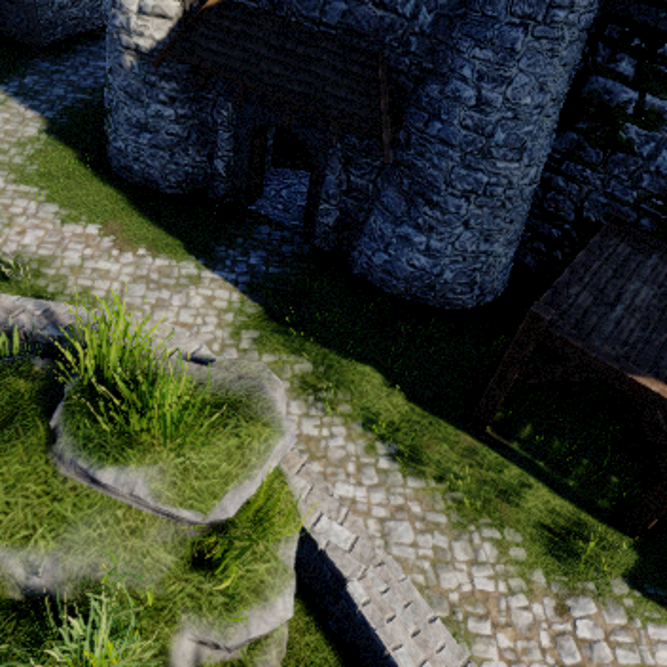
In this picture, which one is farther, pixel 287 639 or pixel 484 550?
pixel 484 550

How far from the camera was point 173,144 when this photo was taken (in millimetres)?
15757

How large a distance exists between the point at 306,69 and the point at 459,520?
9.42 metres

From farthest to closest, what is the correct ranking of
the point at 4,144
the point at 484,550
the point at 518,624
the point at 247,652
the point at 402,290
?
the point at 4,144
the point at 402,290
the point at 484,550
the point at 518,624
the point at 247,652

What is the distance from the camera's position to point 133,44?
1415cm

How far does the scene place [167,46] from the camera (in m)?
13.4

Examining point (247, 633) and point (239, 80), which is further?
point (239, 80)

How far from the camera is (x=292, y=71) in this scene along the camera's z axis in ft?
41.5

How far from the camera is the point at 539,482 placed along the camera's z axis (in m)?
11.5

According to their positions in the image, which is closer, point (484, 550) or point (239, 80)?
point (484, 550)

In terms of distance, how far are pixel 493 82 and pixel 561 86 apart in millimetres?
1315

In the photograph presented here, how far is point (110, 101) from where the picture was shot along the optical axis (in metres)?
15.8

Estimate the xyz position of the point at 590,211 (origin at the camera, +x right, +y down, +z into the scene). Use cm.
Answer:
(579, -283, 1398)

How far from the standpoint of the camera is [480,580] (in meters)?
10.2

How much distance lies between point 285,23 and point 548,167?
676 centimetres

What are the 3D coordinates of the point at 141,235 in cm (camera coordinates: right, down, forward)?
(-494, -253, 1506)

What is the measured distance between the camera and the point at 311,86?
41.3 ft

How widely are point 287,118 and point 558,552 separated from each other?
32.3 feet

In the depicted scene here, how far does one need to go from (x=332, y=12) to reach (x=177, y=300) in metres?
7.06

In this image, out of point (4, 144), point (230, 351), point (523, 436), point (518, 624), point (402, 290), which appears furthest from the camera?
point (4, 144)

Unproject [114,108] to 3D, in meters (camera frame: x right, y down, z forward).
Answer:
(-5.95, -6.11, 15.70)

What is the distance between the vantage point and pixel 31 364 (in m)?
5.47

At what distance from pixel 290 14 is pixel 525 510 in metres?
10.9
